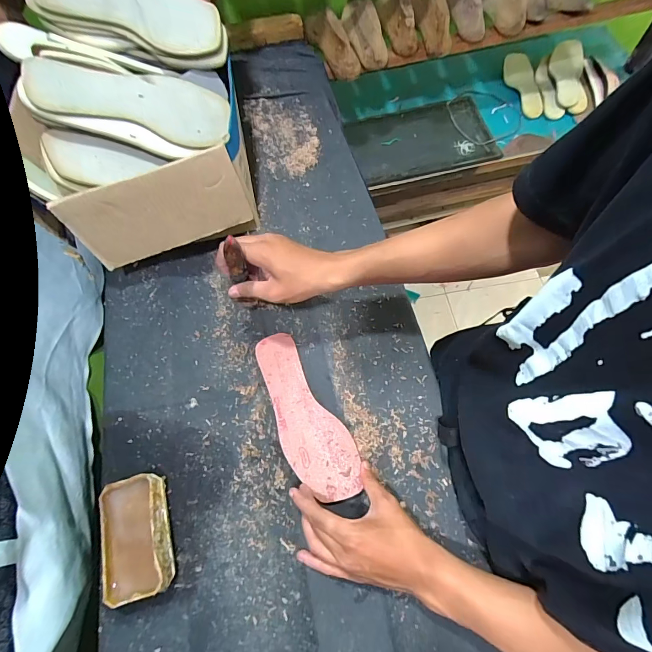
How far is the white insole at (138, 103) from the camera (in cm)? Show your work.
Edges: (20, 71), (228, 124)
Physical span ≈ 27.8 cm
Span in pixels = √((228 - 20)² + (124 - 71)²) = 215 px
Focal length ≈ 370 px
Depth = focal length × physical span / span in pixels = 370 × 27.8 / 215 = 47.8 cm
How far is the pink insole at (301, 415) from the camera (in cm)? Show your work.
Edges: (258, 342), (351, 497)
Physical span ≈ 24.5 cm
Span in pixels = √((351 - 258)² + (497 - 342)²) = 181 px
Depth = focal length × physical span / span in pixels = 370 × 24.5 / 181 = 50.1 cm
